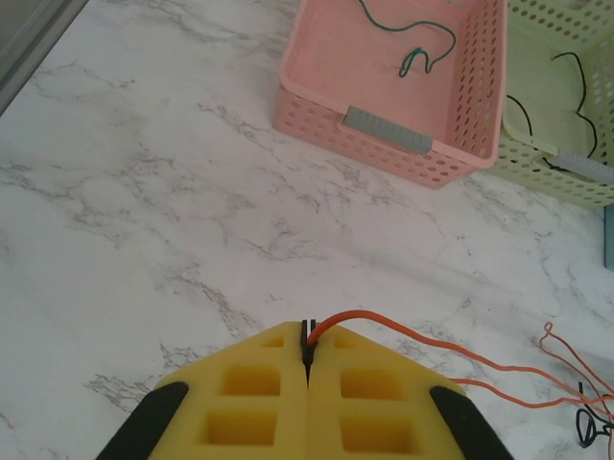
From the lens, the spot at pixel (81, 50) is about 36 cm away.
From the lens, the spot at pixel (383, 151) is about 36 cm away.
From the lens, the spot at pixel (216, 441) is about 6 cm away.
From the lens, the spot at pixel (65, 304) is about 29 cm away.
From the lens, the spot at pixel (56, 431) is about 26 cm away.
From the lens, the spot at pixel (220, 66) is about 39 cm away.
